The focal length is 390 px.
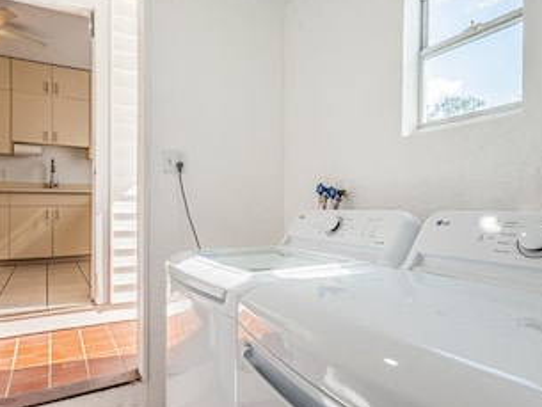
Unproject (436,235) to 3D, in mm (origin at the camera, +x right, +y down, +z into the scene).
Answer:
(431, 84, 1030)

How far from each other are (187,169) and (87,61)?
3.72m

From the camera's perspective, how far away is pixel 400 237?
119cm

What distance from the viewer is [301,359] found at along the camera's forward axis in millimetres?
573

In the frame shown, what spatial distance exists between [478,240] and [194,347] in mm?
731

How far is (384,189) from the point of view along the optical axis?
155cm

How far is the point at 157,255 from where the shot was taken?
186 centimetres

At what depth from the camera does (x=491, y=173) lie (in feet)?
3.86

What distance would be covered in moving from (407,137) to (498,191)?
407 mm

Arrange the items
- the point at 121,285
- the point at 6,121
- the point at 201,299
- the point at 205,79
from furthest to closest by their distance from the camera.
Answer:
the point at 6,121
the point at 121,285
the point at 205,79
the point at 201,299

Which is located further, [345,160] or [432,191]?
[345,160]

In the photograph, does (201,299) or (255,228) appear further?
(255,228)

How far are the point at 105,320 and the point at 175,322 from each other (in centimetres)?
182

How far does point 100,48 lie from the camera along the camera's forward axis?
112 inches

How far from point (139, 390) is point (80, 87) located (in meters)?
4.25

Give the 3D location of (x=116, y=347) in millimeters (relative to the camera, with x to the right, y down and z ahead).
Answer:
(-869, 806, 2193)

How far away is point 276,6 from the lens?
7.20 feet

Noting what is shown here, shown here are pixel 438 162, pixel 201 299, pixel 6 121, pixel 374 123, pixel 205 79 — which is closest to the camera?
pixel 201 299

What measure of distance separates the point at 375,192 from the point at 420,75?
0.48m

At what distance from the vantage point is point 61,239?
4794 mm

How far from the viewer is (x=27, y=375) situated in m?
1.83

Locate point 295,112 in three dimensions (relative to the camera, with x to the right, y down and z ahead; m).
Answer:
(0.13, -0.48, 2.10)

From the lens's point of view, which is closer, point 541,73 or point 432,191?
point 541,73
